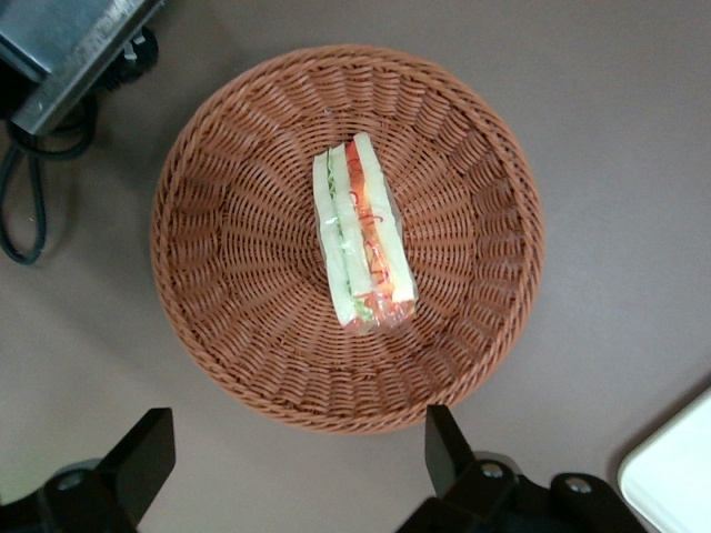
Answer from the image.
Of the surface at <164, 247> and the surface at <58, 495>, which has the smaller depth?
=> the surface at <58, 495>
Checking: how far is the surface at <319, 33> from my camera right now? Measure in m.
=> 0.342m
camera to the surface at <66, 169> longer than camera to the surface at <507, 182>? Return a boolean.
=> true
How far is the surface at <619, 435> from me, looking through this camera? Measure in m.
=> 0.401m
Find the depth of the surface at <638, 94>. Measure in m.
=> 0.342m
